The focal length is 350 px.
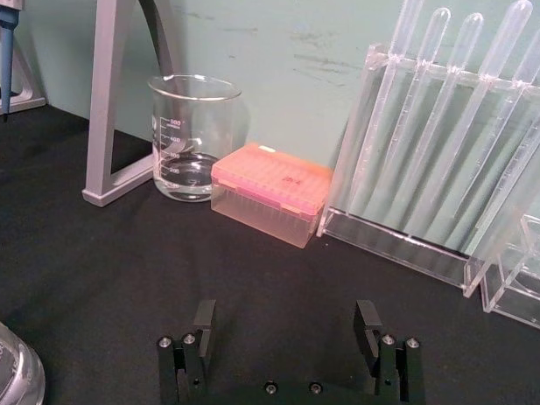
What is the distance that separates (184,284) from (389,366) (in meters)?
0.189

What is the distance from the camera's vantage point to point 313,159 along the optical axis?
403mm

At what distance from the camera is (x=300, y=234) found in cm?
33.4

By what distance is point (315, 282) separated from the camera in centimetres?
30.2

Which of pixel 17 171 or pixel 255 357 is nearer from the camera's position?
pixel 255 357

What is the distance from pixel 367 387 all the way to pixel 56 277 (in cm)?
24.1

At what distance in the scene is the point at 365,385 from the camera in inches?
8.92

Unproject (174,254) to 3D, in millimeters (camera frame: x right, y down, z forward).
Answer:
(-85, 46, 306)

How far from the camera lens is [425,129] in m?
0.331

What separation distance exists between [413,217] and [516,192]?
10.4 cm

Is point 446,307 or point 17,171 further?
point 17,171

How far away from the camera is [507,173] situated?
0.315 meters

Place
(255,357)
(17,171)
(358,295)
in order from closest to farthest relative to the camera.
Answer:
(255,357), (358,295), (17,171)

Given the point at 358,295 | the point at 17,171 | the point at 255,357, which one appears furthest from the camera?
the point at 17,171

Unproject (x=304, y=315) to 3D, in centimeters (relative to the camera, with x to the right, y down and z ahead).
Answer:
(2.7, 8.8, 27.0)

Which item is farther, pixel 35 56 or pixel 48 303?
pixel 35 56

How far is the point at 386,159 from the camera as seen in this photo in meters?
0.364

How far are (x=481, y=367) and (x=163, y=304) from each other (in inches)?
9.44

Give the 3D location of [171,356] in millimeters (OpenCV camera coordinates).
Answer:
(-38, 59, 132)

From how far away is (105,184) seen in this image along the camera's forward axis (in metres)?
0.347

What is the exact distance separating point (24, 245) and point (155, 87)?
7.32 inches

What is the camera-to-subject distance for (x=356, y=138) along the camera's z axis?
1.182ft

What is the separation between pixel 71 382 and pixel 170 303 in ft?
0.254
